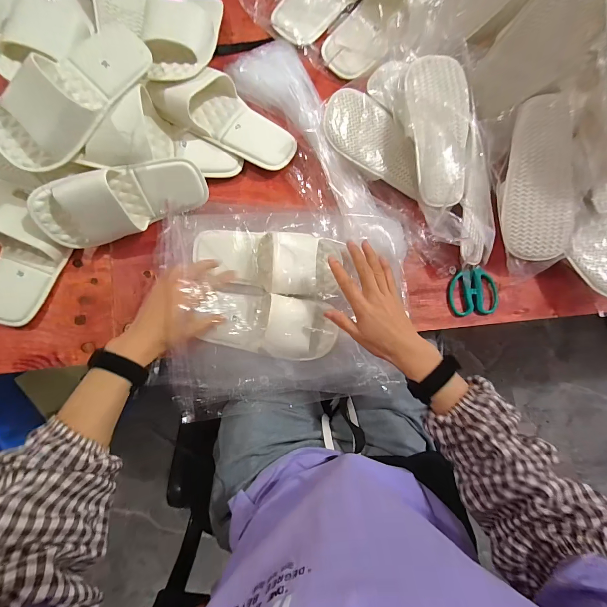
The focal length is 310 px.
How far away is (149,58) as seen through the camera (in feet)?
1.418

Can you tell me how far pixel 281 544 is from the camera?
26.5 centimetres

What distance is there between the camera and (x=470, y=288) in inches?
21.07

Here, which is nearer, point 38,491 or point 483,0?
point 38,491

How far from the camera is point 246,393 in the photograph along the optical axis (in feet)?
1.610

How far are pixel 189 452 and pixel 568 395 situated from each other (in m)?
1.230

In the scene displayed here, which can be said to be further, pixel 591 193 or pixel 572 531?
pixel 591 193

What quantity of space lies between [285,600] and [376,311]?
299 millimetres

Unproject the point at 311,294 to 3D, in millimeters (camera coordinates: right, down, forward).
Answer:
(13, -13, 479)

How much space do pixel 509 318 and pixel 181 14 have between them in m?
0.697

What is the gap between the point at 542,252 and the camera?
507 millimetres

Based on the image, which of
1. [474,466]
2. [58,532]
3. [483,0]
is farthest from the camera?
[483,0]

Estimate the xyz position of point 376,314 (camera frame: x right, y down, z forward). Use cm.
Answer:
(9.7, 1.5, 41.2)

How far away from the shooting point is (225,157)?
1.664 feet

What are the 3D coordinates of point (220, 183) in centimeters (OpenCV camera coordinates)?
(-14.0, -20.2, 52.1)

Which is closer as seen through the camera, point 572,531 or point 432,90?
point 572,531

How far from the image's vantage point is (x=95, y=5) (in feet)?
1.553

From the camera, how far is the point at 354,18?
21.38 inches

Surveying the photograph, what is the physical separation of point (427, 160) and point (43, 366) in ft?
2.190

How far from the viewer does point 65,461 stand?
280mm

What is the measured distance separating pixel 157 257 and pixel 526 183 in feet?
1.919

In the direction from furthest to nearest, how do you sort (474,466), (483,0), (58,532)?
(483,0) → (474,466) → (58,532)

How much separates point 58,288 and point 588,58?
0.842 metres
